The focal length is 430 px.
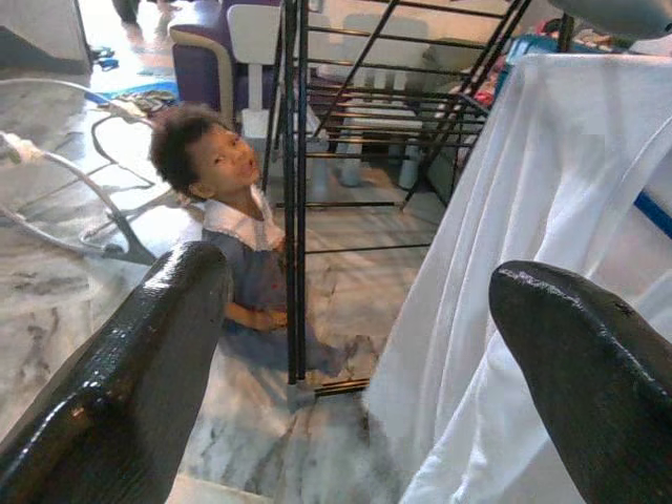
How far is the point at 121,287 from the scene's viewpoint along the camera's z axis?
1131mm

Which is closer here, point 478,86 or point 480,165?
point 480,165

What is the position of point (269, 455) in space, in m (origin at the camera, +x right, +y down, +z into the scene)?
(-0.137, 0.402, 0.835)

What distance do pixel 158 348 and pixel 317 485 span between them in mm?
855

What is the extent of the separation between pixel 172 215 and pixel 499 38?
1101 millimetres

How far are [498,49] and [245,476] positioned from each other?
113.7 cm

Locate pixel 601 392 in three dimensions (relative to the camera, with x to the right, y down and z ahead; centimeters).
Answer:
(4.2, 2.2, 6.7)

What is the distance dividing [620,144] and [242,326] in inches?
36.67

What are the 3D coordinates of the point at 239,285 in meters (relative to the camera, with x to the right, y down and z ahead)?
(-0.213, 0.073, 0.915)

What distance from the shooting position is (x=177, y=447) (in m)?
0.076

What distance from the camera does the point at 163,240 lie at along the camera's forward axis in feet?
4.276

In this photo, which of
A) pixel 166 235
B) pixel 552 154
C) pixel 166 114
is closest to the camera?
pixel 552 154

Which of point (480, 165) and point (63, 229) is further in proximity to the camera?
point (63, 229)

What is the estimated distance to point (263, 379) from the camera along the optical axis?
3.166 feet

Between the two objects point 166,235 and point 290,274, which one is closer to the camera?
point 290,274

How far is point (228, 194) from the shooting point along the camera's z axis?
85.3 centimetres

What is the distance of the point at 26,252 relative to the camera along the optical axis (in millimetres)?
1185

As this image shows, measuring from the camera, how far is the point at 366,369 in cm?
102.6

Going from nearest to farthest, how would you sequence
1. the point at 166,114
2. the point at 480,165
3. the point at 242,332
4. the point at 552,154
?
1. the point at 552,154
2. the point at 480,165
3. the point at 166,114
4. the point at 242,332

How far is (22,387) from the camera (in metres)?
0.876

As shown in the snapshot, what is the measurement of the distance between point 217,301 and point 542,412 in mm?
70

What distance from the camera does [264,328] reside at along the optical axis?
1.032m

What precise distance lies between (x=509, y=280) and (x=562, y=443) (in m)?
0.035
